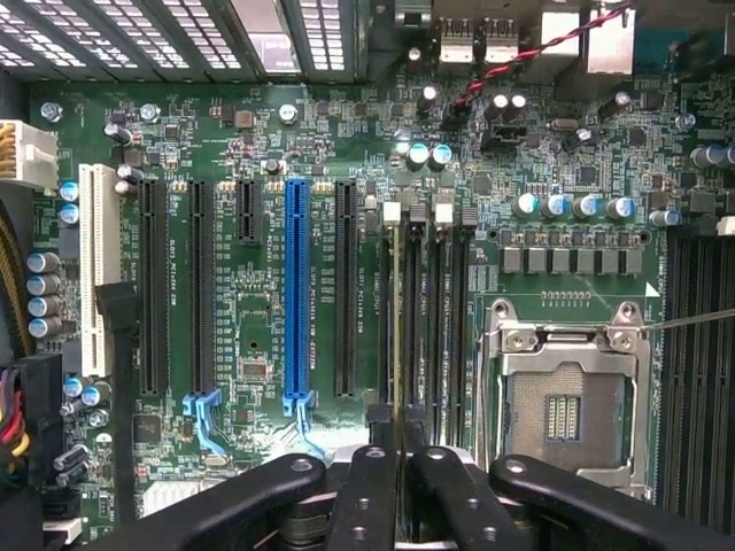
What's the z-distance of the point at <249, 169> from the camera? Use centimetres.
Depth: 19.3 cm.

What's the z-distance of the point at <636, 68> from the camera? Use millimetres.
It's roughly 190 mm from the lens.

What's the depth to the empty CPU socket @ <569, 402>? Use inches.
Maybe 7.7 in.

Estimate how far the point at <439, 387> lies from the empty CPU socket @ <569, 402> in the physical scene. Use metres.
The distance is about 0.058 m.

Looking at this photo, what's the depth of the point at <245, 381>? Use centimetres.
I'd estimate 19.7 cm.

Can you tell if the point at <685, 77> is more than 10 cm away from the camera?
Yes.

